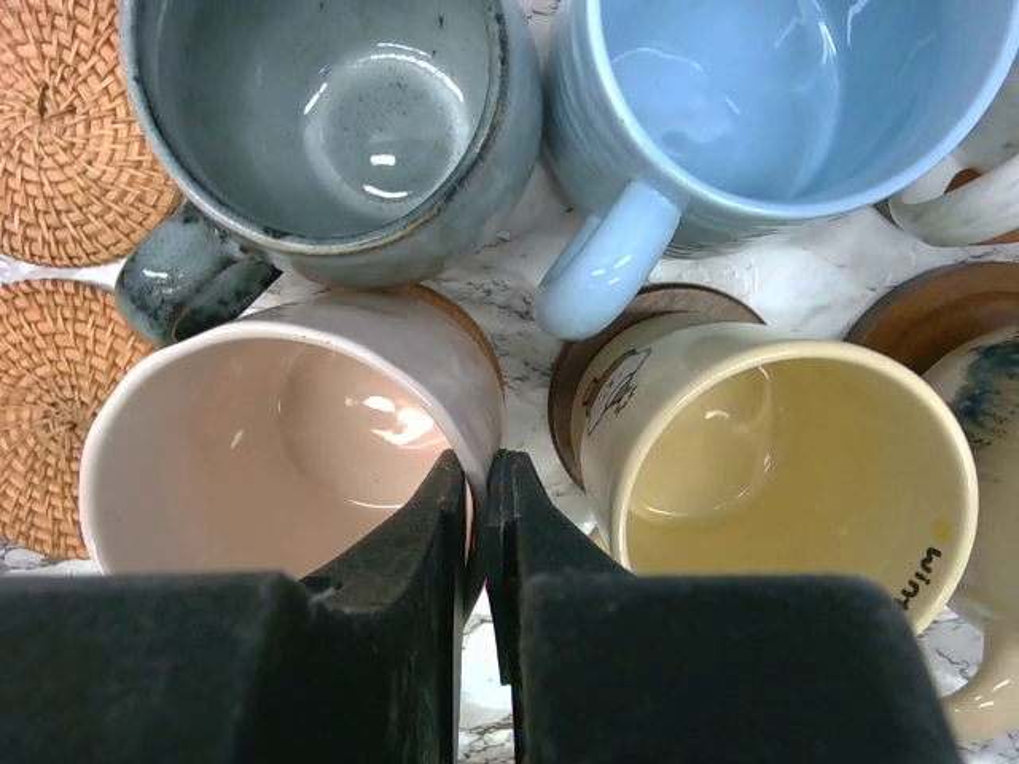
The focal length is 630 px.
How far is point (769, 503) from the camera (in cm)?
21.4
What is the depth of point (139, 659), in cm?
3.2
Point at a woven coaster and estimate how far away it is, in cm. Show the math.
Pixel: (69, 349)
Opposite edges: (75, 282), (75, 557)
Size in pixels = 557 - 282 = 275 px
Real size ≈ 10.6 cm
Depth = focal length · real size / size in pixels = 630 · 10.6 / 275 = 24.3 cm
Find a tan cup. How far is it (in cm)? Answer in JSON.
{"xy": [741, 446], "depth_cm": 22.5}
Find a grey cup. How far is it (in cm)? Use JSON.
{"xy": [344, 142], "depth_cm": 20.8}
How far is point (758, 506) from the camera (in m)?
0.22
